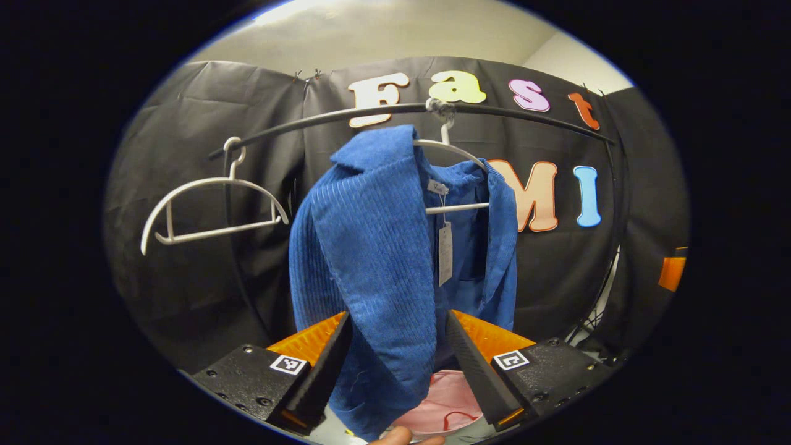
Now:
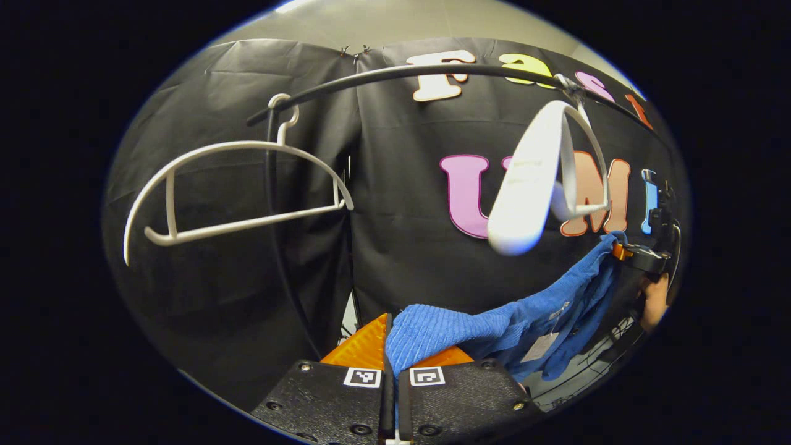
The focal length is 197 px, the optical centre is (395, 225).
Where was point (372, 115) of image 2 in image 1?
[314, 141]
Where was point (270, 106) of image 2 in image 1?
[225, 148]
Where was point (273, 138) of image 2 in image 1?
[227, 174]
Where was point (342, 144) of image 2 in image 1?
[288, 169]
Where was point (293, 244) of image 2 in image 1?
[248, 258]
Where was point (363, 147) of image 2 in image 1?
[306, 171]
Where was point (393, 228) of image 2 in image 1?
hidden
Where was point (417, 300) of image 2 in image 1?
hidden
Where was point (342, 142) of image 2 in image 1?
[288, 167]
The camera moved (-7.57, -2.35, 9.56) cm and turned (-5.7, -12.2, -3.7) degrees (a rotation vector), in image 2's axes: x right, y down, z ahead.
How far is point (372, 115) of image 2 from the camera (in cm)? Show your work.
In image 1: (314, 141)
Lens distortion: too large to triangulate
Depth ≈ 66.0 cm
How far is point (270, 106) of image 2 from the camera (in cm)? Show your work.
In image 1: (225, 148)
Lens distortion: too large to triangulate
Depth ≈ 16.6 cm
